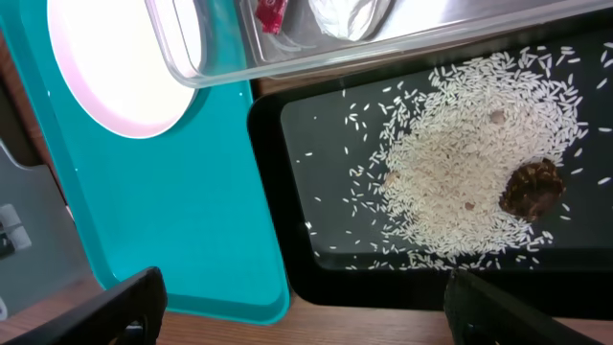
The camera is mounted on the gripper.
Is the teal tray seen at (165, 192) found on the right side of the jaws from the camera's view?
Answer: No.
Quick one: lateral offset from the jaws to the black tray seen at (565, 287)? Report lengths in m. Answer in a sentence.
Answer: Relative to the jaws, the side-to-side position of the black tray seen at (565, 287) is 0.192 meters right.
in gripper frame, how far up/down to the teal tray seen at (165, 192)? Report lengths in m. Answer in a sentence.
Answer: The up/down move of the end effector in its own frame that lines it up with the teal tray seen at (165, 192) is 0.098 meters down.
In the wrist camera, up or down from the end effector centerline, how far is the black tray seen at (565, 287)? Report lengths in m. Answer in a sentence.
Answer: In the wrist camera image, the vertical offset of the black tray seen at (565, 287) from the gripper's pointing line is 0.101 meters down.
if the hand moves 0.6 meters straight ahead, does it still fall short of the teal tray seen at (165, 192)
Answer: No.
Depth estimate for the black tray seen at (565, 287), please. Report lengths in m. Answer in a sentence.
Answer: From the lens, the black tray seen at (565, 287) is about 0.226 meters away.
